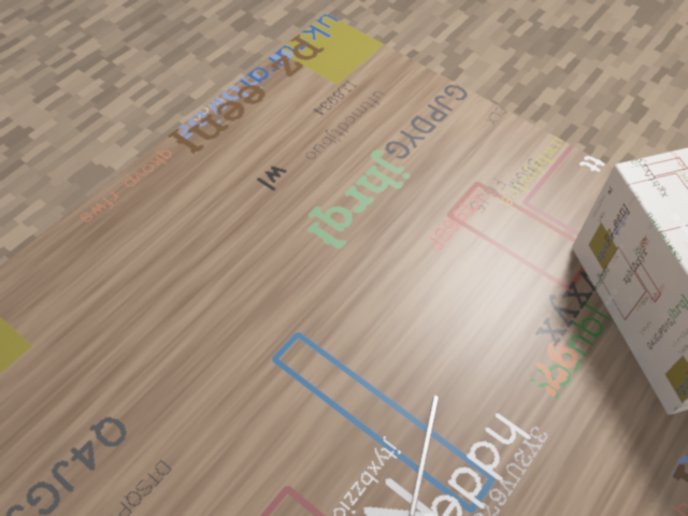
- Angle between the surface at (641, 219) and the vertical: 0 deg
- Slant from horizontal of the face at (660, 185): 0 deg
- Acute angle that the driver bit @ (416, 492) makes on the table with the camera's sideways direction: 75 deg
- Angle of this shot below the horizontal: 56 deg
